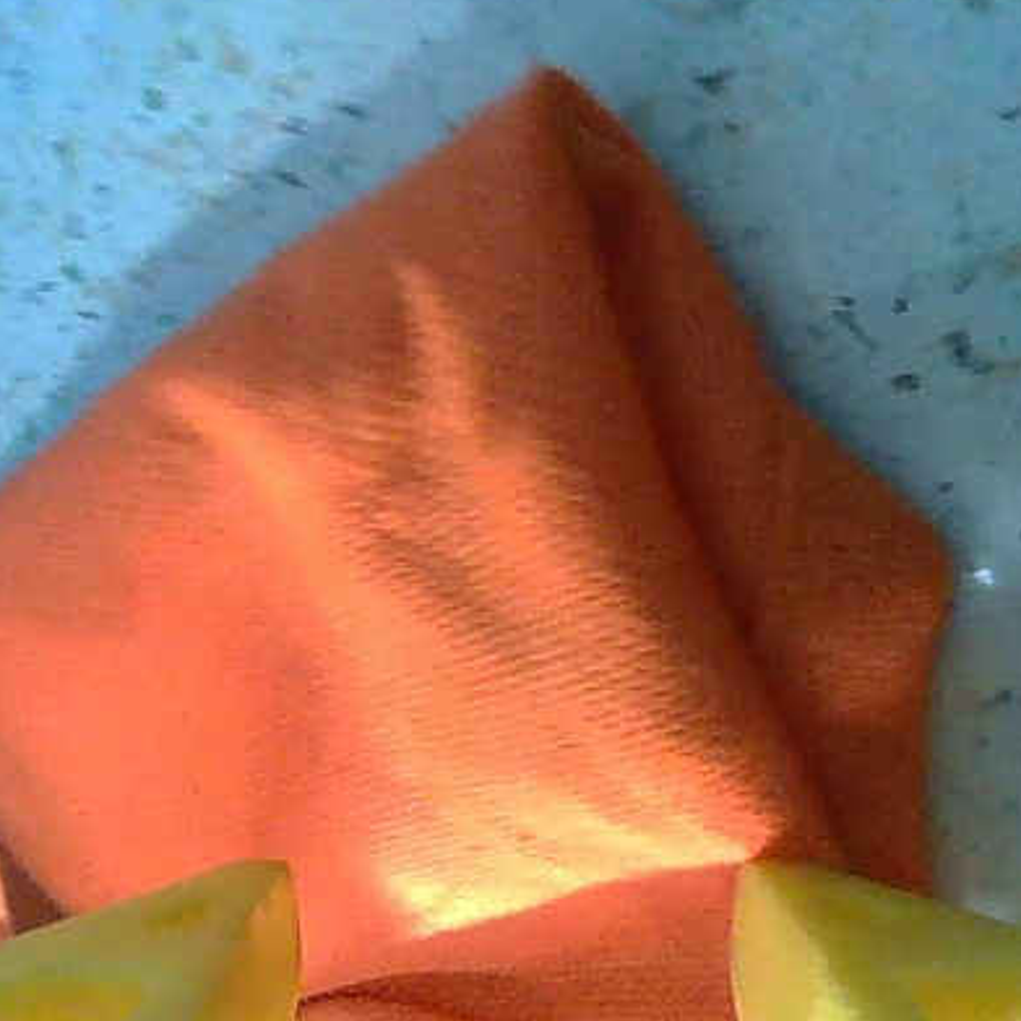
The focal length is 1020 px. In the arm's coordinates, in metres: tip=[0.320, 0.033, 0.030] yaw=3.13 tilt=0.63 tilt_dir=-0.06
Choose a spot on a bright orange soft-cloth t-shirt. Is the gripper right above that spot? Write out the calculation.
Bright orange soft-cloth t-shirt: pixel (451, 587)
Going straight down, the gripper lands at: (570, 853)
Gap right in the picture: about -0.013 m
Gap up in the picture: about 0.026 m
Picture right, in the arm's axes = (cos(yaw), sin(yaw)) = (cos(3.13), sin(3.13)) = (-1.000, 0.012)
Picture up, in the arm's axes = (-sin(yaw), cos(yaw)) = (-0.012, -1.000)
Move = gap right * picture right + gap up * picture up = -0.013 * (-1.000, 0.012) + 0.026 * (-0.012, -1.000) = (0.013, -0.026) m
Goal = tip + move = (0.320, 0.033) + (0.013, -0.026) = (0.333, 0.007) m
Length of the move = sqrt(0.013^2 + (-0.026)^2) = 0.029 m
Lined up (within 0.02 m)? 0.029 >= 0.02, so no
